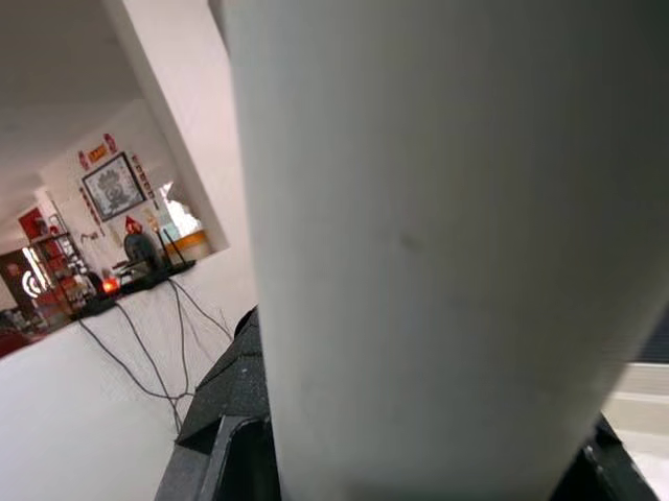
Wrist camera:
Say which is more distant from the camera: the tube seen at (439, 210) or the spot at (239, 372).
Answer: the spot at (239, 372)
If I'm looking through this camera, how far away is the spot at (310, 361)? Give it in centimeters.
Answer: 6.1 centimetres
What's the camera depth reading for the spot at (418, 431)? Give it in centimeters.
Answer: 6.0 centimetres
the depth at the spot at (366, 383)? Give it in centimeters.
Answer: 5.9 centimetres
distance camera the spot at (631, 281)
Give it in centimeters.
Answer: 5.3 centimetres
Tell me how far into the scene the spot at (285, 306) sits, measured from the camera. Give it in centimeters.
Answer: 6.1 centimetres
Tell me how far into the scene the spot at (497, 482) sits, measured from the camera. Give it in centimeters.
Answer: 6.4 centimetres
